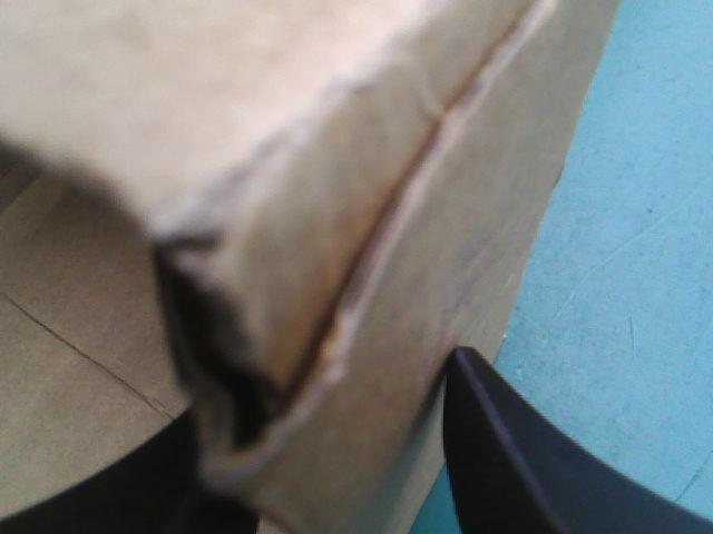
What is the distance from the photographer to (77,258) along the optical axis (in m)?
0.275

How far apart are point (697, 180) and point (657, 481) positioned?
5.08 inches

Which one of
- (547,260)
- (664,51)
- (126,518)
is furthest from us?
(664,51)

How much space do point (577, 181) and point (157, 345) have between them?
205 millimetres

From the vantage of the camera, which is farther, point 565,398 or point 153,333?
point 153,333

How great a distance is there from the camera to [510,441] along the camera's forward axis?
0.082 metres

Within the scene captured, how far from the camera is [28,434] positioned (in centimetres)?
24.1

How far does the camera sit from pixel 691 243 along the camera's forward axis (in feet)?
0.765

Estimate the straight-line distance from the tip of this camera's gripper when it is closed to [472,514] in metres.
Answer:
0.035

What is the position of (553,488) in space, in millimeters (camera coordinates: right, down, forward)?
(25, 31, 70)

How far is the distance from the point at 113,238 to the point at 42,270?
0.037 m

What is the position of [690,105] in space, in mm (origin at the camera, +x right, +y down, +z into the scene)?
(158, -64, 262)

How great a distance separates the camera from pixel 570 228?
245mm

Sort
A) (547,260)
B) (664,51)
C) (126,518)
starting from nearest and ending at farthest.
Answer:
(126,518) < (547,260) < (664,51)

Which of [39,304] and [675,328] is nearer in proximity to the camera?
[675,328]

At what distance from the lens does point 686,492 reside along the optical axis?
195mm

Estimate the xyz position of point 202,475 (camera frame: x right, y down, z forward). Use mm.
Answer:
(-20, 31, 72)

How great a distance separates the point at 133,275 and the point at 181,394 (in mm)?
66

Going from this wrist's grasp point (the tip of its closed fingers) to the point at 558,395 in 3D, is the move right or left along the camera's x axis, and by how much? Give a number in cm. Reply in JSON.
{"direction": "right", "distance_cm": 7.8}

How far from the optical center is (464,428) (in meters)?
0.102

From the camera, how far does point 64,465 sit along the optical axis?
0.763ft

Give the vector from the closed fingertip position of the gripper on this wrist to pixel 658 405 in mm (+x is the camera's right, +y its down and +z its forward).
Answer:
(113, 30, 86)

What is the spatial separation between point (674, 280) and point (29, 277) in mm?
296

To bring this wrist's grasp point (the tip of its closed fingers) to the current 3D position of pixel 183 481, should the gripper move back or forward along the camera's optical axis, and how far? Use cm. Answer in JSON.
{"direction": "back", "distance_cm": 5.2}

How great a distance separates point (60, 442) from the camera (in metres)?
0.237

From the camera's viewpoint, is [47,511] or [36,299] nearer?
[47,511]

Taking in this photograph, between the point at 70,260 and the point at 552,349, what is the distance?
0.229 m
